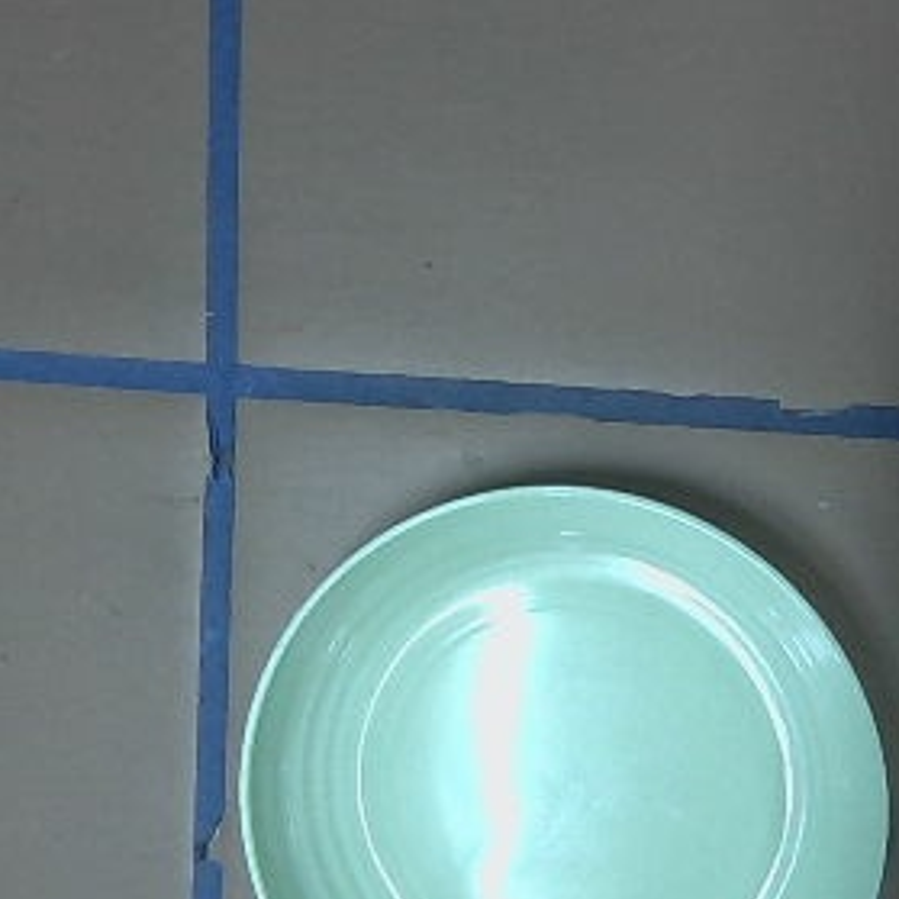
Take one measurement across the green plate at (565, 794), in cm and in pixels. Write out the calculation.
True span ≈ 20.6 cm
Edge pixels: (240, 803), (887, 803)
Span in pixels = 887 − 240 = 647 px
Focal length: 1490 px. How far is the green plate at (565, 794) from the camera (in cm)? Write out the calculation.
Distance from the camera = focal length × true span ÷ span in pixels = 1490 × 20.6 ÷ 647 = 47.4 cm
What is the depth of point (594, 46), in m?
0.454
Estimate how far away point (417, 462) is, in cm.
47.7
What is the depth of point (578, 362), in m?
0.468
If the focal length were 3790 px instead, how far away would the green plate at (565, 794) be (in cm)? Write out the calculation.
Distance from the camera = focal length × true span ÷ span in pixels = 3790 × 20.6 ÷ 647 = 120.7 cm
